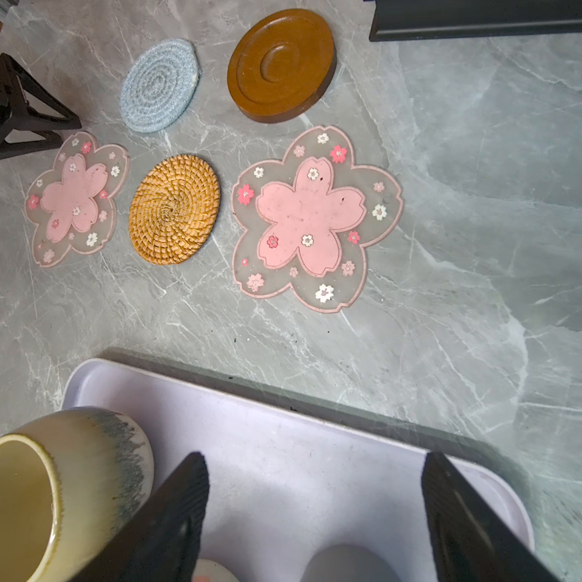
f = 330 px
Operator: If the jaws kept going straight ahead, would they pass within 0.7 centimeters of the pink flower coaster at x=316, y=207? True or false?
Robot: False
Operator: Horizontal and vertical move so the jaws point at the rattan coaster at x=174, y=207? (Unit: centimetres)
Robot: Left 14.1 centimeters, up 0.8 centimeters
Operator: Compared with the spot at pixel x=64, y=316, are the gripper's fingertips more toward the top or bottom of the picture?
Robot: Bottom
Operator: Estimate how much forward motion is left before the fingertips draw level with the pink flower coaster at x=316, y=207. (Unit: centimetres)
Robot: 21.5 centimeters
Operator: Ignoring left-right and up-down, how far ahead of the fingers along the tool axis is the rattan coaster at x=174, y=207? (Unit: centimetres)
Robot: 25.5 centimeters
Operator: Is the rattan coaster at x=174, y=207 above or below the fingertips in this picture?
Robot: Above
